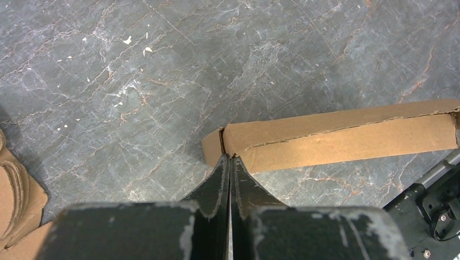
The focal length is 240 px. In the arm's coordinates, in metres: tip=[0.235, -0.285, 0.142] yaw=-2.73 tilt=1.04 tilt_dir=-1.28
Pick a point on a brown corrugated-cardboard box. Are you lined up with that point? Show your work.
Brown corrugated-cardboard box: at (406, 128)
Where the gripper would land if it went straight down: (208, 162)
Gap right in the image ≈ 0.137 m
Gap up in the image ≈ 0.024 m
Image right, in the arm's axes = (cos(yaw), sin(yaw)) = (cos(-2.73), sin(-2.73)) = (-0.916, -0.400)
Image up, in the arm's axes = (-sin(yaw), cos(yaw)) = (0.400, -0.916)
Move = gap right × image right + gap up × image up = 0.137 × (-0.916, -0.400) + 0.024 × (0.400, -0.916) = (-0.116, -0.077) m
New position = tip + move = (0.235, -0.285) + (-0.116, -0.077) = (0.119, -0.362) m
Distance to move = √((-0.116)² + (-0.077)²) = 0.139 m
Lined up (within 0.02 m)? 0.139 ≥ 0.02, so no
